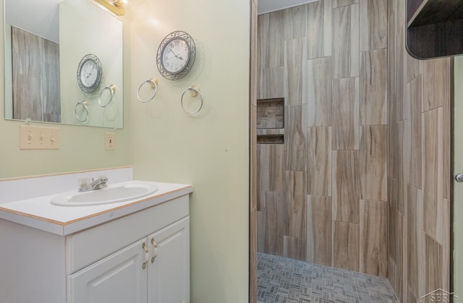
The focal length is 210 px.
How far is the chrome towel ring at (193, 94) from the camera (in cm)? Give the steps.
Endpoints: (192, 85), (191, 115)
Actual size ≈ 19.4 cm
Apparent size = √((192 - 191)² + (115 - 85)²) = 30 px
Distance = focal length · actual size / apparent size = 210 · 19.4 / 30 = 135.8 cm
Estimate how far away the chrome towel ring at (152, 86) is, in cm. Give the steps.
Endpoints: (147, 79), (147, 102)
Actual size ≈ 16.5 cm
Apparent size = 102 - 79 = 23 px
Distance = focal length · actual size / apparent size = 210 · 16.5 / 23 = 150.7 cm
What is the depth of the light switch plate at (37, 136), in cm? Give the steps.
Endpoints: (19, 137), (59, 137)
Actual size ≈ 20.6 cm
Apparent size = 59 - 19 = 40 px
Distance = focal length · actual size / apparent size = 210 · 20.6 / 40 = 108.2 cm
